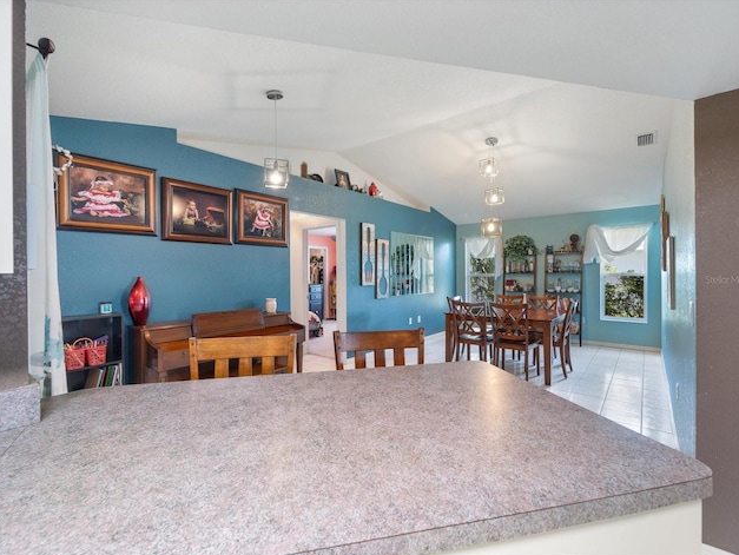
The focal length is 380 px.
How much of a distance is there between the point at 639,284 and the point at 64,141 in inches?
290

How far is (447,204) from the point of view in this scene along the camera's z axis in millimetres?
6952

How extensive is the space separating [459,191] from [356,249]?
217 cm

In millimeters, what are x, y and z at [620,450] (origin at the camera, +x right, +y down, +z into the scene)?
(569, 393, 846)

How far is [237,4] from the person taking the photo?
1.25 m

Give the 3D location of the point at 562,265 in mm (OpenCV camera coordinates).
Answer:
(3414, -208, 6609)

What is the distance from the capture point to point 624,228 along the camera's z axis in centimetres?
604

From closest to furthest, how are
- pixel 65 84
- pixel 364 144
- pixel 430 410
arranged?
pixel 430 410, pixel 65 84, pixel 364 144

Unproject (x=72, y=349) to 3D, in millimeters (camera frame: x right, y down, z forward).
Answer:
(-2056, 498, 2620)

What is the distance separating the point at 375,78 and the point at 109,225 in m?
2.36

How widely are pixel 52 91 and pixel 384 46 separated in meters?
2.24

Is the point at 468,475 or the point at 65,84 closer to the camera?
the point at 468,475

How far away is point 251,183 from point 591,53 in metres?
3.38

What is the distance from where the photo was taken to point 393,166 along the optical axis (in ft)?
18.4

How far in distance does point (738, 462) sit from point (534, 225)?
573 cm

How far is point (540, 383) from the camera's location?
13.6 ft

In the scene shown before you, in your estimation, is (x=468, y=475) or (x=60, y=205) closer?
(x=468, y=475)

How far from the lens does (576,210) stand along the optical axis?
639 centimetres

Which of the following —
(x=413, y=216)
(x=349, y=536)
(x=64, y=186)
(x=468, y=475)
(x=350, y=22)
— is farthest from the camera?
(x=413, y=216)

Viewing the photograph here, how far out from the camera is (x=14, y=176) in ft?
3.53

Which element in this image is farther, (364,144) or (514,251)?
(514,251)

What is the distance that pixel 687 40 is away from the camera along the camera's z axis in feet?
4.39

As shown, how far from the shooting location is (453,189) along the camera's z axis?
20.5 ft
